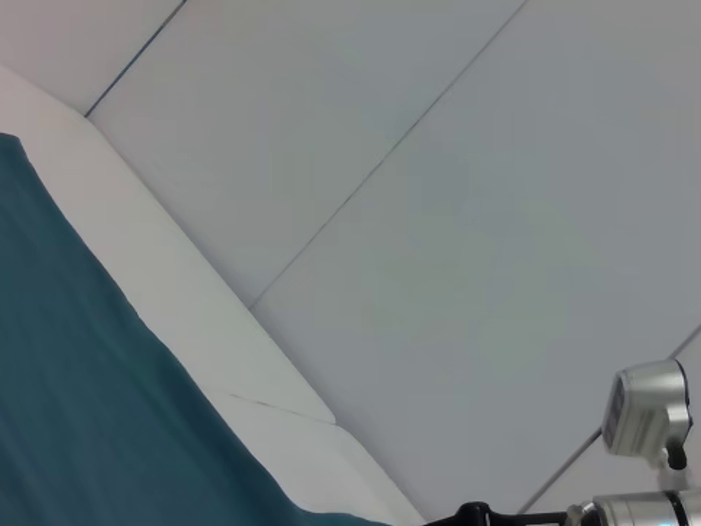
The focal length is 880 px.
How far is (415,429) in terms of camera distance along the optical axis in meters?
0.92

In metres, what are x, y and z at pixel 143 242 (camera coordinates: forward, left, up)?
(0.912, 0.213, 0.022)

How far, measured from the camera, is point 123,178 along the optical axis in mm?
1079

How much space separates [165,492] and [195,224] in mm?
626

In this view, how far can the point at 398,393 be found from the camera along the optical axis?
3.066ft

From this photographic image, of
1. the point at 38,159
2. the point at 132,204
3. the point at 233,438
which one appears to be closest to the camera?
the point at 233,438

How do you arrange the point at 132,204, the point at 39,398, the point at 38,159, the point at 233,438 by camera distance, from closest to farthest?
the point at 39,398 < the point at 233,438 < the point at 38,159 < the point at 132,204

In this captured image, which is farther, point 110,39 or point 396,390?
point 110,39

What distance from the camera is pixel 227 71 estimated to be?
1.13m

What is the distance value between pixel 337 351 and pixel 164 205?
315 millimetres

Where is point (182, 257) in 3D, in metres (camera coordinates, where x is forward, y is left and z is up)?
(0.988, 0.188, 0.006)

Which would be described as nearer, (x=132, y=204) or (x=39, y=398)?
(x=39, y=398)

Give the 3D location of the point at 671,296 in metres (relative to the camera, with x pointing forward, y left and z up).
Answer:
(0.846, -0.306, -0.033)

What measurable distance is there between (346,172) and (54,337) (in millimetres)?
526

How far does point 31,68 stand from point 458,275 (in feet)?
1.92

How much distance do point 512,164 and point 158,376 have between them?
0.48 meters

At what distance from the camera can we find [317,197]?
3.397 feet

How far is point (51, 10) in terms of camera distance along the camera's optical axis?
106.1 centimetres

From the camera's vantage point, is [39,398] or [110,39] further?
[110,39]

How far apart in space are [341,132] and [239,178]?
0.14m

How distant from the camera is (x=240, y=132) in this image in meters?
1.10

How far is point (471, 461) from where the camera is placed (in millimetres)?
884

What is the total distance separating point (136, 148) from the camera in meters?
1.16
